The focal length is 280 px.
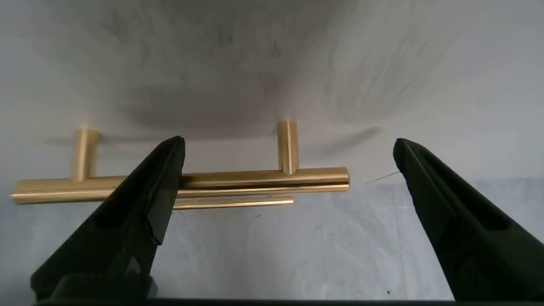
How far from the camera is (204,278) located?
1.545 ft

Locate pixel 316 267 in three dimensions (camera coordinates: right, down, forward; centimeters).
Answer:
(8.0, 20.0, 48.1)

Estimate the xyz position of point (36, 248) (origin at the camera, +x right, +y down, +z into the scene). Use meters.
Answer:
(-0.403, 0.167, 0.477)

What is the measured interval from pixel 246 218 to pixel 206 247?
0.274ft

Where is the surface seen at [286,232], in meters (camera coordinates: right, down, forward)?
(0.029, 0.140, 0.486)

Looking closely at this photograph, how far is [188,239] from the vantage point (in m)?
0.482

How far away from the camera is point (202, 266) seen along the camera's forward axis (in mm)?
474

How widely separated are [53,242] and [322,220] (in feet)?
1.541

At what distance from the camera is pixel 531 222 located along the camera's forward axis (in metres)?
0.481

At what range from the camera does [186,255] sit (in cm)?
47.7

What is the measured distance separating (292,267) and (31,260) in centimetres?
44.9

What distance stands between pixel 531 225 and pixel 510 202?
0.051 meters

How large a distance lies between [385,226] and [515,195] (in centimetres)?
23.8

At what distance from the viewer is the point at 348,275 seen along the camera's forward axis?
0.482m

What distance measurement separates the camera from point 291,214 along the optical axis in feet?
1.604

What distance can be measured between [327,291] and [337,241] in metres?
0.087

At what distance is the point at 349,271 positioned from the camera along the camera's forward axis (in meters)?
0.482

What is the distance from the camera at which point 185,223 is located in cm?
48.6
